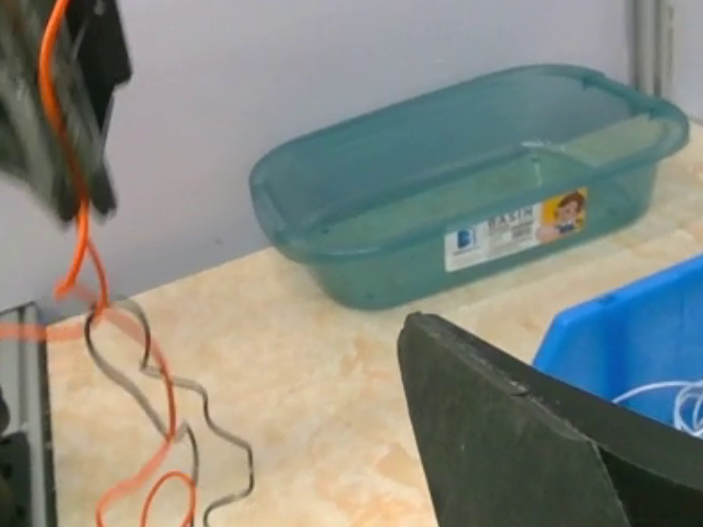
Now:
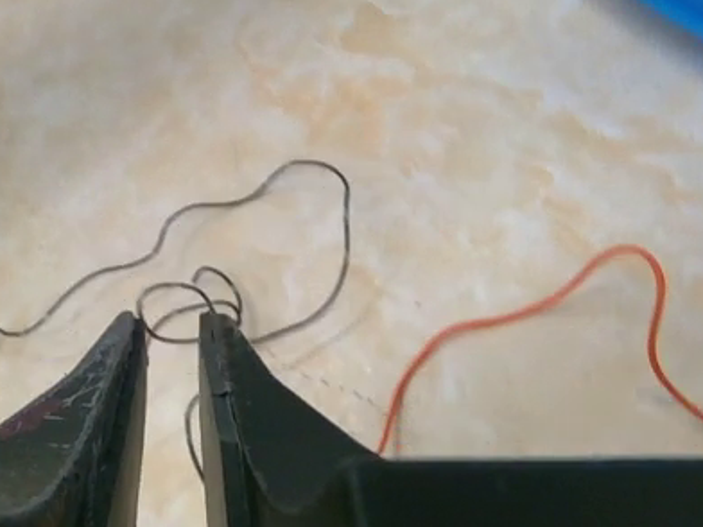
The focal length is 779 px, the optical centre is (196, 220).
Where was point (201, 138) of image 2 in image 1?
[279, 511]
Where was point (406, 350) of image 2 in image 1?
out of view
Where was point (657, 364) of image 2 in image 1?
out of view
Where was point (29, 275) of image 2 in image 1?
out of view
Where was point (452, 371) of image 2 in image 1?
out of view
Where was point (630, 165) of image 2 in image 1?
out of view
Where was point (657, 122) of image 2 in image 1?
out of view
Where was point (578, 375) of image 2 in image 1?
out of view
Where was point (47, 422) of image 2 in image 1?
on the gripper
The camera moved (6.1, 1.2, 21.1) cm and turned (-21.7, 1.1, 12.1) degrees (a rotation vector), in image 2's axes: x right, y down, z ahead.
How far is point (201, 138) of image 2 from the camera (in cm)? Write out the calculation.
Match in image 1: (279, 511)
Lens distortion: small
Without the rotation = (279, 511) rotated by (21.7, -1.1, -12.1) degrees = (285, 185)
Parallax in x = 285 - 201 = 84 px
Pixels from centre = 285 - 196 = 89 px
Depth = (focal length · move right - pixels from centre · move ahead) / parallax = (779 · 6.1 - 89 · 21.1) / 84 = (4751.9 - 1877.9) / 84 = 2874 / 84 = 34.2 cm
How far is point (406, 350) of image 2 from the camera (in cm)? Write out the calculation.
Match in image 1: out of view, so can't triangulate
Depth ≈ 25.2 cm
